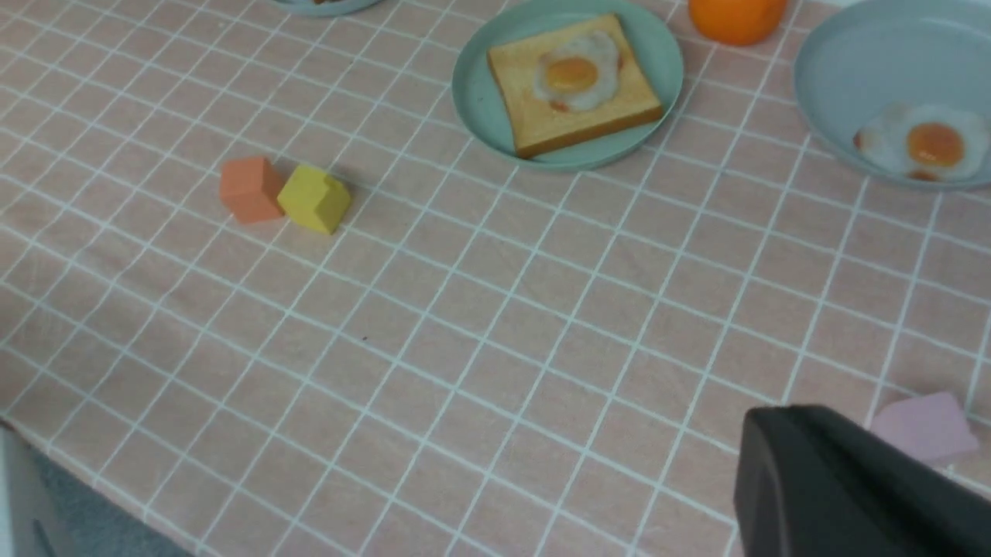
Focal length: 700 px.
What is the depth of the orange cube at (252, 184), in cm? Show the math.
True size ~ 5.2 cm
Edges: (252, 157), (252, 222)
Size in pixels = 222 - 157 = 65 px
Distance = focal length * true size / size in pixels = 700 * 5.2 / 65 = 56.0 cm
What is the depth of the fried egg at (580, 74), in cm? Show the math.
True size ~ 7.4 cm
Edges: (537, 97), (620, 54)
Size in pixels = sqrt((620 - 537)**2 + (97 - 54)**2) = 93 px
Distance = focal length * true size / size in pixels = 700 * 7.4 / 93 = 55.7 cm
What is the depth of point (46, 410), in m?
0.506
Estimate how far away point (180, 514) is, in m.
0.456
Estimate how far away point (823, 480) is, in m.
0.090
